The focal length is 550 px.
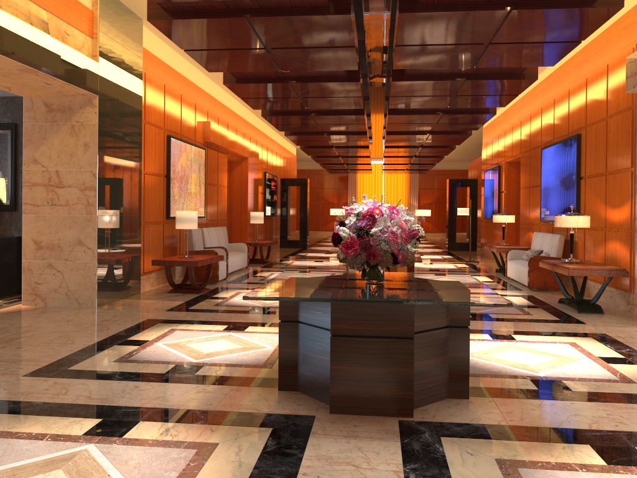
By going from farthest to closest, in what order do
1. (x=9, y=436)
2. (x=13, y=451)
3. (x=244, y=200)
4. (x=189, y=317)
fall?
1. (x=244, y=200)
2. (x=189, y=317)
3. (x=9, y=436)
4. (x=13, y=451)

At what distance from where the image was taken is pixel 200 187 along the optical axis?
1124cm

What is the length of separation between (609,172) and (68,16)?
24.4 feet

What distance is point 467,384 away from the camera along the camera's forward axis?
12.3 feet

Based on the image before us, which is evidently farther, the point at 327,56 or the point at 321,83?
the point at 321,83

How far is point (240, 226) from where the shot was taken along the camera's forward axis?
49.0 ft

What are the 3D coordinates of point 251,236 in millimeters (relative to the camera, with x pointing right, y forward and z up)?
(-1871, 15424, -556)

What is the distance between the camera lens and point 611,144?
7.76 m

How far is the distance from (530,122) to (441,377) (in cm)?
954

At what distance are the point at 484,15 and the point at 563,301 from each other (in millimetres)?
4131

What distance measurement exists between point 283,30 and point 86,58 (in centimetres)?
257

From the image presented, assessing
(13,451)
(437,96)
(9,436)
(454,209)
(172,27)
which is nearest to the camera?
(13,451)

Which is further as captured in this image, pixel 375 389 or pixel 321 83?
pixel 321 83

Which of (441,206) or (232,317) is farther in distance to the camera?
(441,206)

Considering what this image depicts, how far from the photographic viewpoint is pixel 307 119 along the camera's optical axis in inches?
468

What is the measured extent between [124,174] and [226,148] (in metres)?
5.07

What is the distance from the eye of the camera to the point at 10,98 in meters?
8.36

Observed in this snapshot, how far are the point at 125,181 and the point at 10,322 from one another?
8.31ft

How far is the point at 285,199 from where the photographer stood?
1975 cm

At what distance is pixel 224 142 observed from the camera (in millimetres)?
12579

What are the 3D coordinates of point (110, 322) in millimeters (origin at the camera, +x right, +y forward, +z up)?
(-2352, 6232, -1188)

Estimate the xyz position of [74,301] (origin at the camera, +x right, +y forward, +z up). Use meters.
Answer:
(-3.16, 7.16, -1.10)

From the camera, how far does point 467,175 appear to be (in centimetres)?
3036
